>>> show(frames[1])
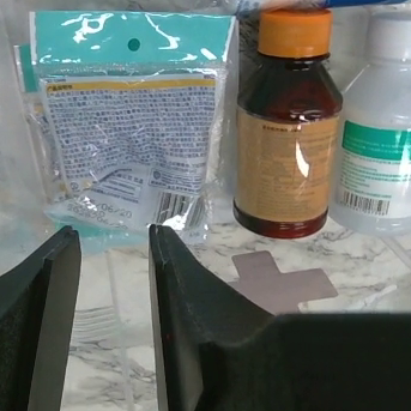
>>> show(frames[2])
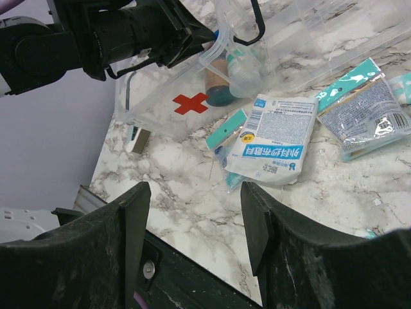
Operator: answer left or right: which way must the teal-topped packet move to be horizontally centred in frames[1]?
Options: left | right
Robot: right
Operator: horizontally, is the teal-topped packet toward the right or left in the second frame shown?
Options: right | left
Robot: right
